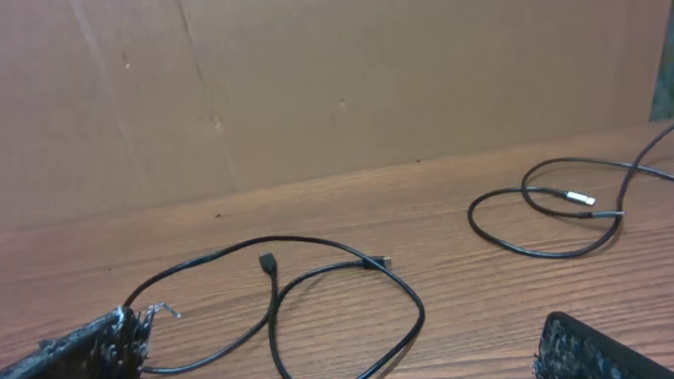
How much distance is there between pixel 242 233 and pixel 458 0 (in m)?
0.43

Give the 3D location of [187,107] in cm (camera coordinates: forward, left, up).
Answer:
(59.9, 22.2, 12.2)

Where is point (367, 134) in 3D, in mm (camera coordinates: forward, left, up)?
(615, -47, 85)

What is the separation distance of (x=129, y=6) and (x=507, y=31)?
1.710 feet

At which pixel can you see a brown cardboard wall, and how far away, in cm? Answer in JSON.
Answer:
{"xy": [329, 63], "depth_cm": 57.1}

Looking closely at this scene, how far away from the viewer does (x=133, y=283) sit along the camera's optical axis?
1.531ft

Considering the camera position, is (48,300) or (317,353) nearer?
(317,353)

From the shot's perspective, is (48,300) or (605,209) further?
(48,300)

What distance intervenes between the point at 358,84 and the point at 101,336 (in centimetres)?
54.3

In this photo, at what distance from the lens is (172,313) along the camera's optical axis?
0.40 metres

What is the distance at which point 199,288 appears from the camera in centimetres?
43.5

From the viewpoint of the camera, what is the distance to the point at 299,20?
54.7cm

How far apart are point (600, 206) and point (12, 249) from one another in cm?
80.9

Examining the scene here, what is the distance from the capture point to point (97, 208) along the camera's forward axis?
668 millimetres

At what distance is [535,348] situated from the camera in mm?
290

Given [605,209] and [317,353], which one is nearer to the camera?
[317,353]

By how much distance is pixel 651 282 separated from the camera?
0.32m

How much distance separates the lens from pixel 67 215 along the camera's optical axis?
67.4cm
